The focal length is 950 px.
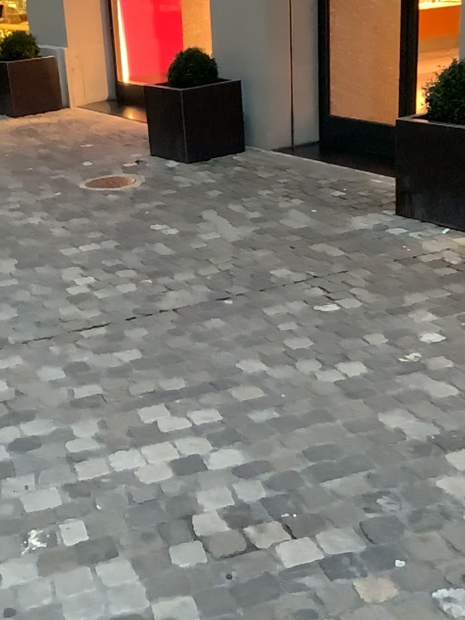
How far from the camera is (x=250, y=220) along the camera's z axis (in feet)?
16.2

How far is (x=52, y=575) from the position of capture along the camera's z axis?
2187mm

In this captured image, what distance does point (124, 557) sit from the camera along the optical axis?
2240 mm

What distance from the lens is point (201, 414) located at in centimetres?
291

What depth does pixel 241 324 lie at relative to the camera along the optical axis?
3.61 m

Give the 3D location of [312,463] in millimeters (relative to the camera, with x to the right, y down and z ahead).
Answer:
(219, 418, 2607)

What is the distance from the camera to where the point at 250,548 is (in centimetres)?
225

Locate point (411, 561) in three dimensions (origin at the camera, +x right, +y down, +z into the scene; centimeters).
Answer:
(40, 56, 216)

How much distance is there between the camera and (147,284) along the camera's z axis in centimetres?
411

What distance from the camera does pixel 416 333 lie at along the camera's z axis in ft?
11.3

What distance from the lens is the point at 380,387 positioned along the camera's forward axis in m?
3.04
